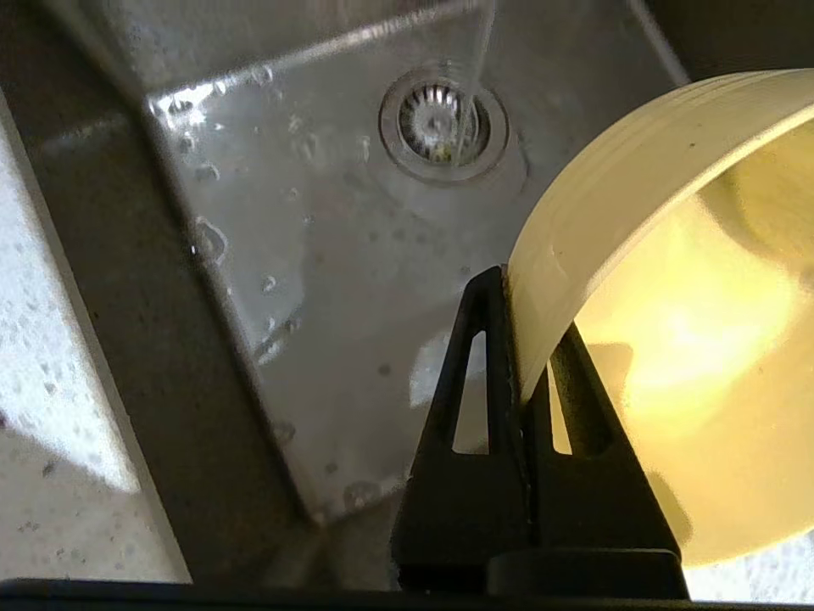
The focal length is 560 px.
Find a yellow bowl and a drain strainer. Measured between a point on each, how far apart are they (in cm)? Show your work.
Yellow bowl: at (754, 244), depth: about 16.0 cm
Drain strainer: at (422, 113), depth: about 51.2 cm
Difference across the image: about 20.4 cm
Depth difference = 51.2 - 16.0 = 35.2 cm
Straight-line distance = sqrt(difference across the image^2 + depth difference^2) = sqrt(20.4^2 + 35.2^2) = 40.7 cm
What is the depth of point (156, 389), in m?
0.276
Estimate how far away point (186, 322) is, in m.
0.369
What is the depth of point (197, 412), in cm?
31.4
